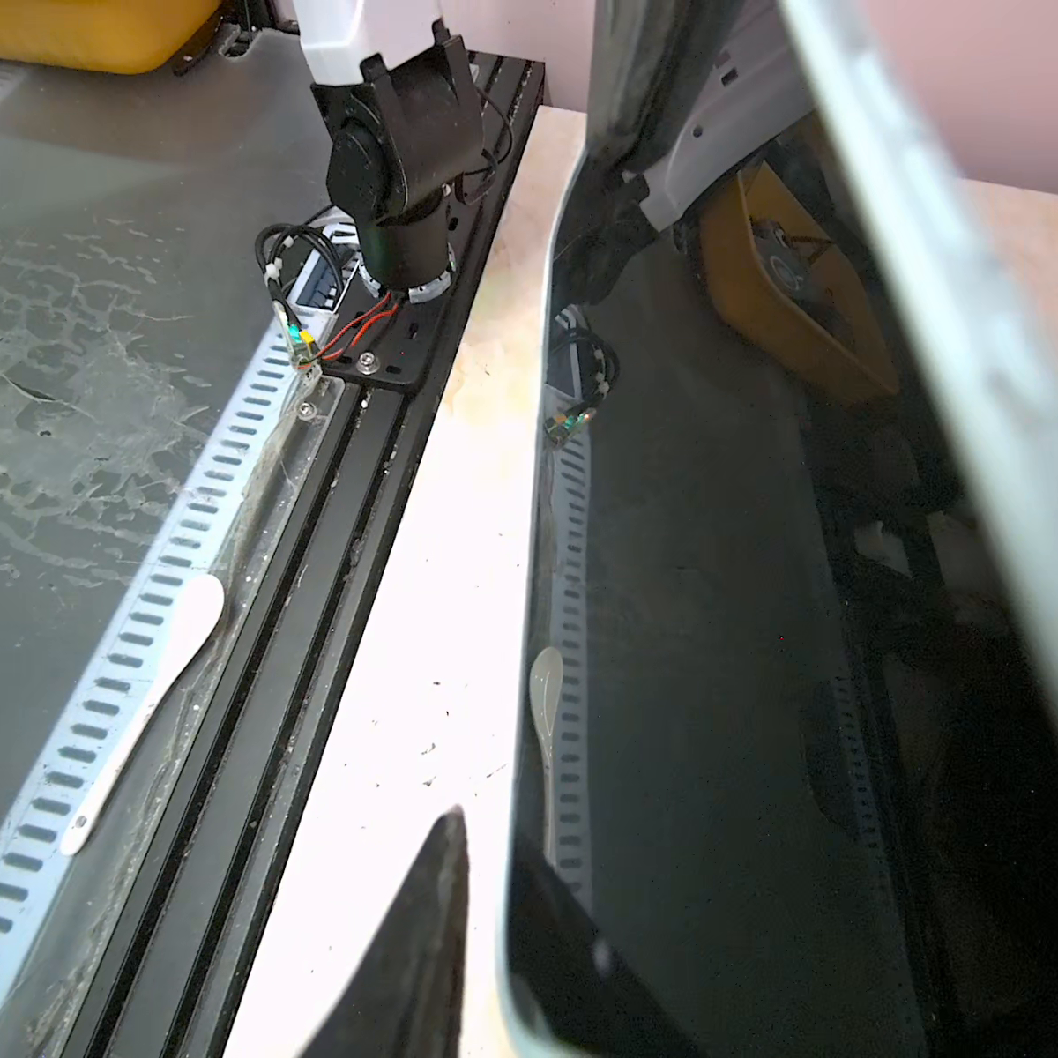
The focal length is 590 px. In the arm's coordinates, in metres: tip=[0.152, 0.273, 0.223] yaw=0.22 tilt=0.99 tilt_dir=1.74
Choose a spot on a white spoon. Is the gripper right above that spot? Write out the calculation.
White spoon: pixel (197, 611)
Spot straight below the gripper: (489, 856)
Gap right in the picture ≈ -0.159 m
Gap up in the picture ≈ 0.108 m
Picture right, in the arm's axes = (cos(yaw), sin(yaw)) = (cos(0.22), sin(0.22)) = (0.976, 0.218)
Picture up, in the arm's axes = (-sin(yaw), cos(yaw)) = (-0.218, 0.976)
Move = gap right · picture right + gap up · picture up = -0.159 · (0.976, 0.218) + 0.108 · (-0.218, 0.976) = (-0.179, 0.071) m
New position = tip + move = (0.152, 0.273) + (-0.179, 0.071) = (-0.027, 0.344) m
Length of the move = √((-0.179)² + 0.071²) = 0.193 m
Lined up (within 0.02 m)? 0.193 ≥ 0.02, so no
